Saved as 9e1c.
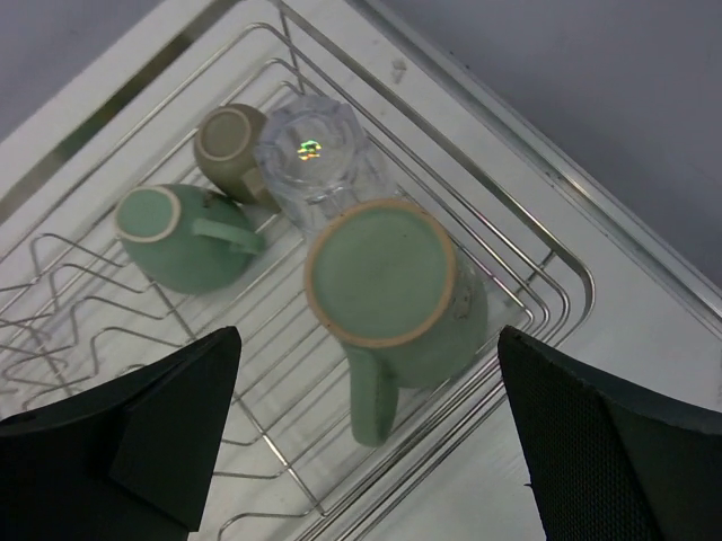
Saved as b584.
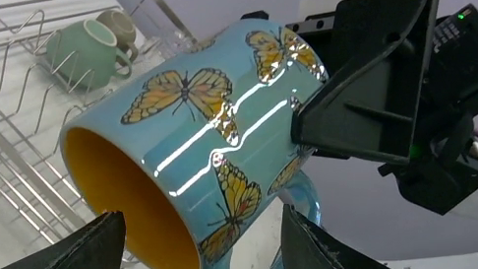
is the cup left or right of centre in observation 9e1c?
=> Left.
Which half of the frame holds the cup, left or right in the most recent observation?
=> Left.
